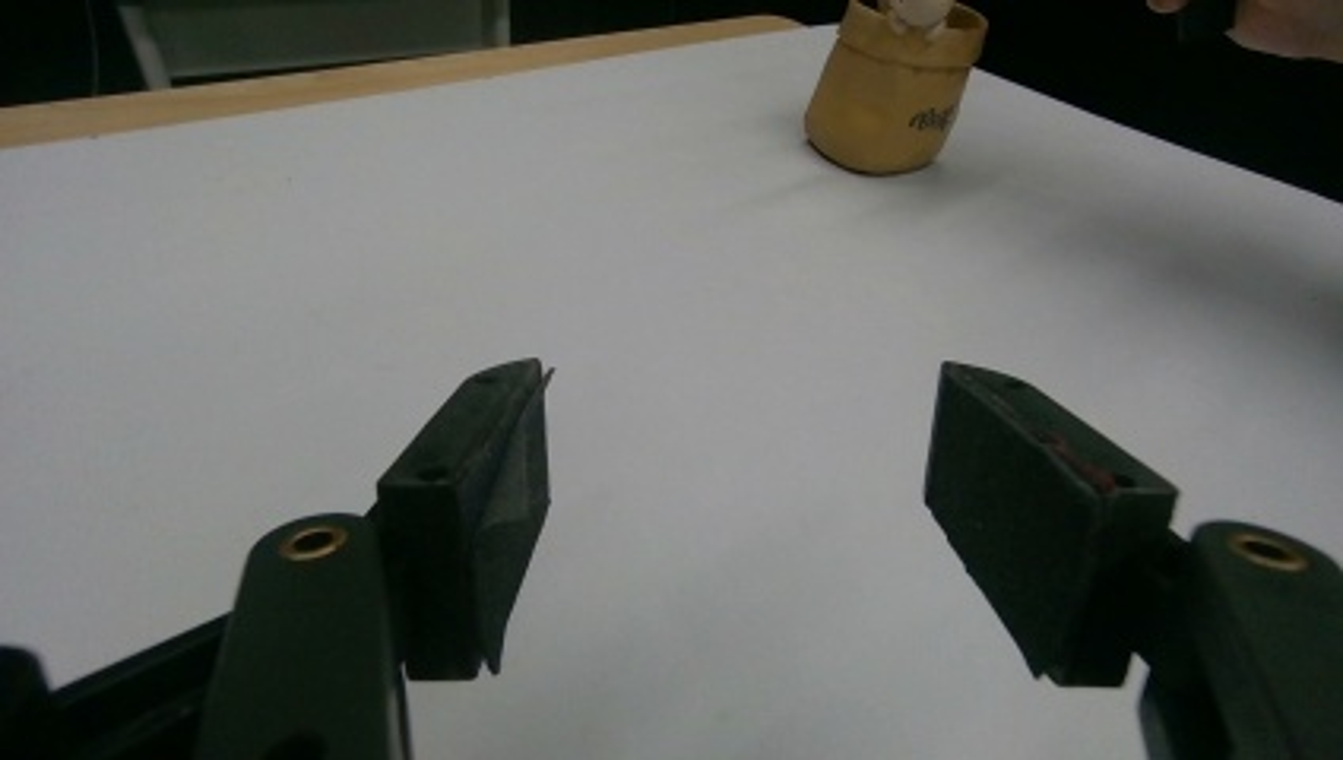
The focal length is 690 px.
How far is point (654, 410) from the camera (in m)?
0.231
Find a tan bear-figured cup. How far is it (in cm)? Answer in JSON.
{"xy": [882, 106], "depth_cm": 36.0}
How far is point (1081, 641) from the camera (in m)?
0.072
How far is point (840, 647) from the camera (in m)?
0.177
